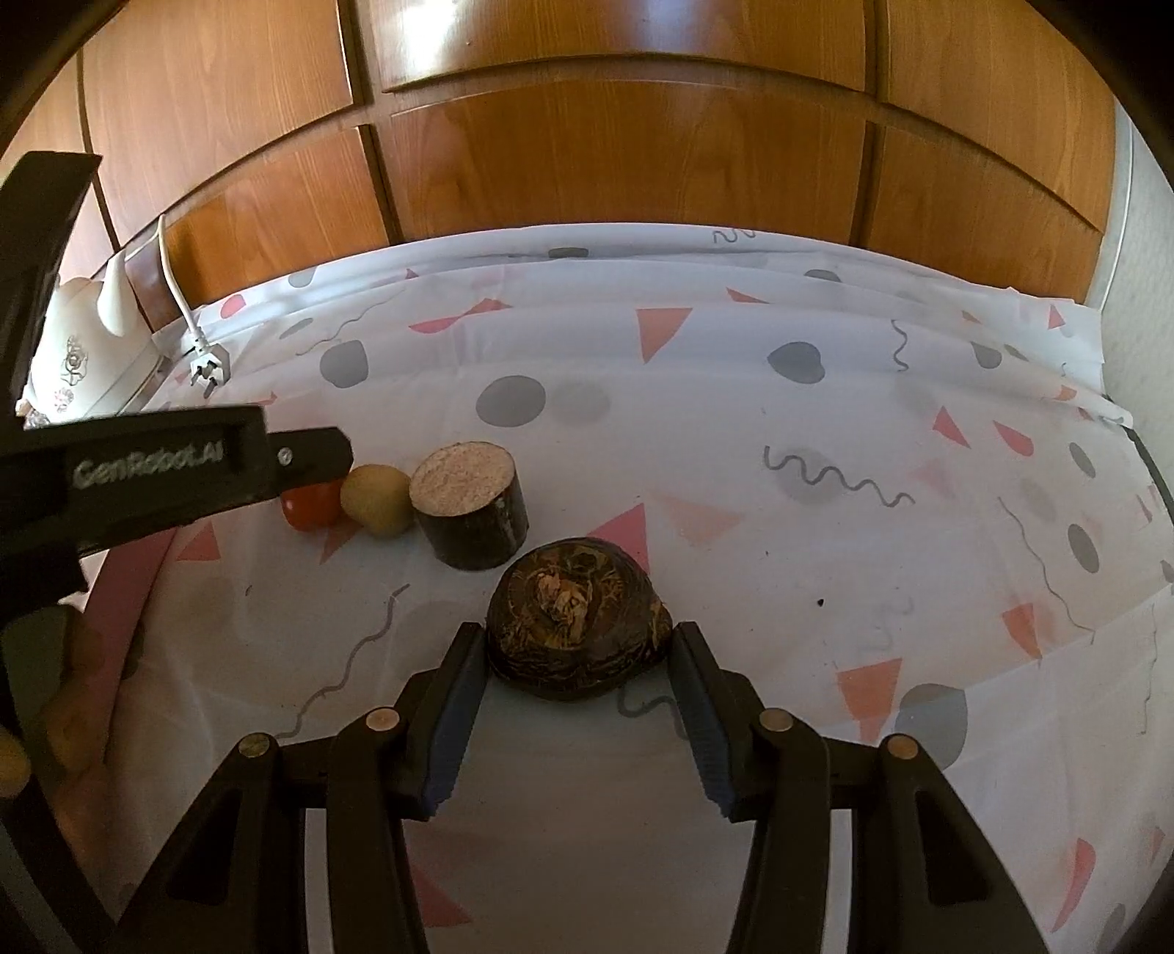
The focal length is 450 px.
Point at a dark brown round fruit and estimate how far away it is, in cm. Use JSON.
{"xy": [577, 621], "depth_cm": 10.2}
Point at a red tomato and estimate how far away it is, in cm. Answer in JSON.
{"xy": [312, 508], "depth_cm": 14.2}
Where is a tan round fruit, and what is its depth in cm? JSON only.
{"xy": [376, 501], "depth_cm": 14.0}
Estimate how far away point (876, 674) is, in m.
0.11
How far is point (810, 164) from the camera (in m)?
0.23
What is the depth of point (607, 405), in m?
0.19
